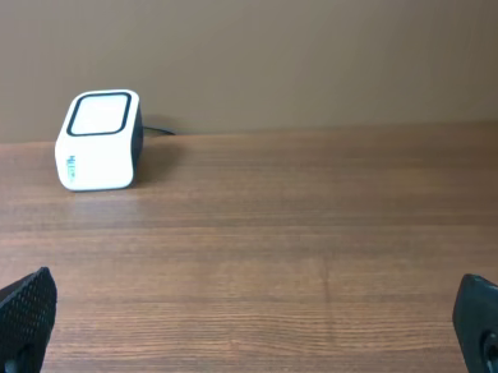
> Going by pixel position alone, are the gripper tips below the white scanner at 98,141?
yes
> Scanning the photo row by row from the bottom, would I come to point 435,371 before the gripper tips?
yes
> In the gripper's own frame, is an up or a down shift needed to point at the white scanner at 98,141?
down
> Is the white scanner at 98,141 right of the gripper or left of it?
left
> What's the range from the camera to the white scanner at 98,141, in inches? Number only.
18.9
